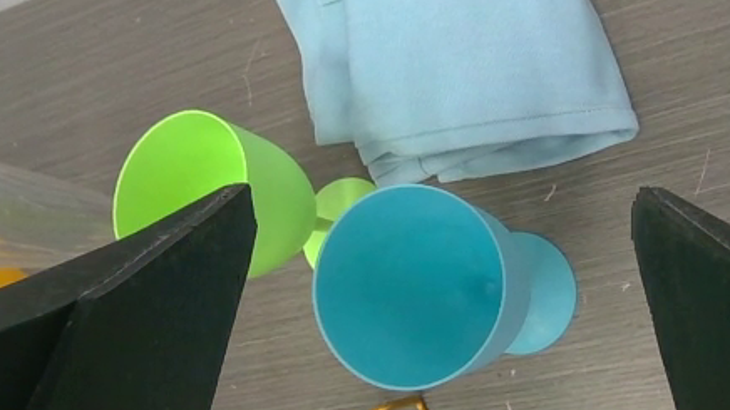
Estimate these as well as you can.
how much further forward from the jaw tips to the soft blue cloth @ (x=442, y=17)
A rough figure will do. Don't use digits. Twenty-four centimetres
